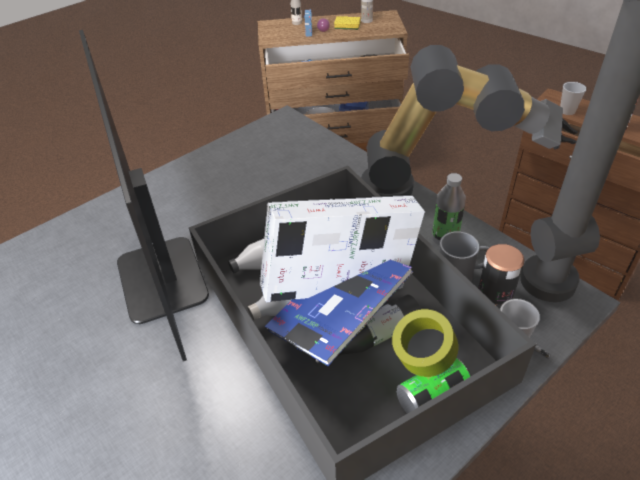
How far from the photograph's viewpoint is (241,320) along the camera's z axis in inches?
42.30

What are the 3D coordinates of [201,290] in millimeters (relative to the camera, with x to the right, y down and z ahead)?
(-255, 109, 1233)

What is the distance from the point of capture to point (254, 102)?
3487 mm

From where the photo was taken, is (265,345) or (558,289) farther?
(558,289)

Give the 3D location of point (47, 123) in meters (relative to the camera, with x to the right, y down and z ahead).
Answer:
(-1.623, -0.694, 3.405)

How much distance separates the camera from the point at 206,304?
1.22 m

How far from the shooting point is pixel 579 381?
203.5 cm

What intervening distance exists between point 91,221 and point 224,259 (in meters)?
0.38

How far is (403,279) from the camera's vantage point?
3.467ft

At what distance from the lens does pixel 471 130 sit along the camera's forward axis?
3.18 metres

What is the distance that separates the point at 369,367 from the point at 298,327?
163 mm

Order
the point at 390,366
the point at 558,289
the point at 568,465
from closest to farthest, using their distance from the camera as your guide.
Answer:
the point at 390,366 → the point at 558,289 → the point at 568,465

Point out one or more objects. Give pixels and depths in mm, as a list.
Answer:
- can (501, 273): 1119 mm
- bottle (449, 208): 1233 mm

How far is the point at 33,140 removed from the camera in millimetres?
3280

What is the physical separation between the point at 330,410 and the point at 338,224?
1.095 feet

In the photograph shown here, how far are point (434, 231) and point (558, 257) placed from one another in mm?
291

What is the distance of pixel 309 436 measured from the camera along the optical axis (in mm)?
926

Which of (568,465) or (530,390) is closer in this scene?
(530,390)
